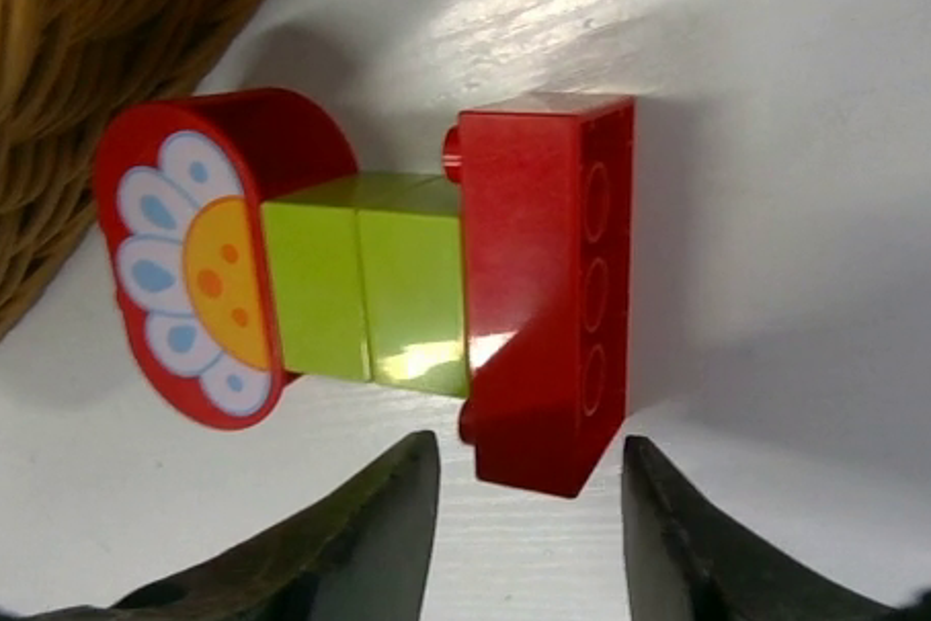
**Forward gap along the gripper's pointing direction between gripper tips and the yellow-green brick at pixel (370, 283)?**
Around 0.5 inches to go.

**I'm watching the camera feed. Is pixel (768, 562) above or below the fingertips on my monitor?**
In the picture, pixel (768, 562) is below the fingertips.

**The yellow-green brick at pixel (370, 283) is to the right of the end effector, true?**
No.

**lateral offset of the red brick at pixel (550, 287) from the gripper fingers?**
Roughly 0.2 inches right for the red brick at pixel (550, 287).

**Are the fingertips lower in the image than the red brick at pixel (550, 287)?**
Yes.

